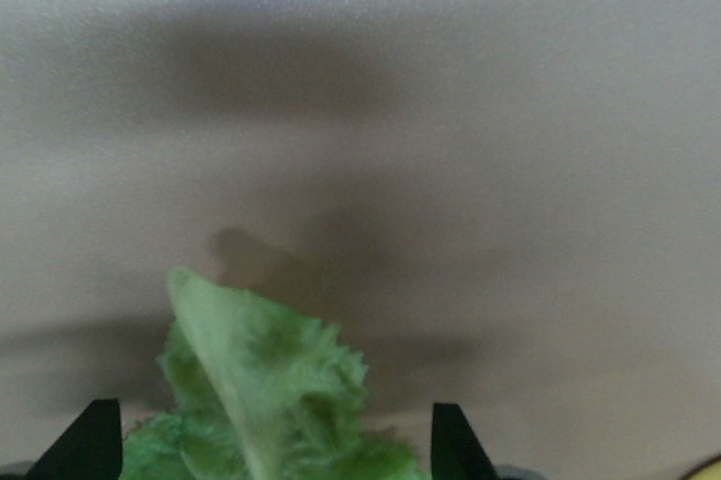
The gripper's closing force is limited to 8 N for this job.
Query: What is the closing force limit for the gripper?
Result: 8 N
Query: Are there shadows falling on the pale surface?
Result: Yes, several soft shadows.
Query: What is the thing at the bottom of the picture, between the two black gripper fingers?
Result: It is a leafy green that looks like lettuce.
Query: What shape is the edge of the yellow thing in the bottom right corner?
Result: Its visible edge is curved, with a dark rim.
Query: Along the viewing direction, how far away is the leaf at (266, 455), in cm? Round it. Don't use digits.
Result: Fifteen centimetres.
